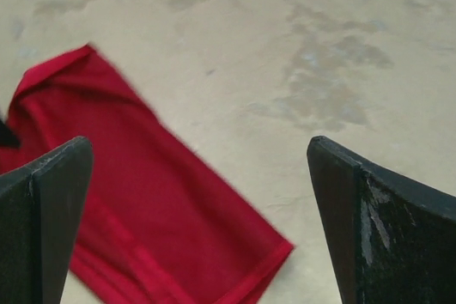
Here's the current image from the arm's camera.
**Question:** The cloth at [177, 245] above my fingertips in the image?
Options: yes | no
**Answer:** no

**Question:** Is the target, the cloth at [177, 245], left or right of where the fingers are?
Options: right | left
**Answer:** left

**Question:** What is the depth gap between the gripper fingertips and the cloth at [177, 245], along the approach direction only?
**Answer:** 1.0 cm

